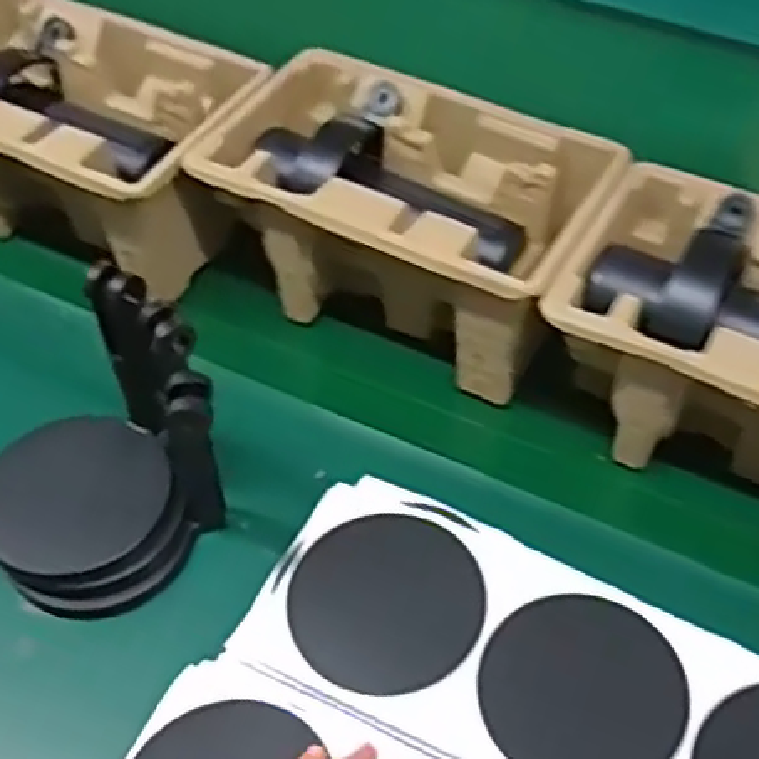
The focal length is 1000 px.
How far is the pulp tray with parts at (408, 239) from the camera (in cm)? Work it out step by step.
Edge pixels: (192, 147), (544, 291)
True size ≈ 23.7 cm
Size in the image = √((544 - 192)² + (291 - 147)²) = 380 px
Distance from the camera = focal length × true size / size in the image = 1000 × 23.7 / 380 = 62.4 cm
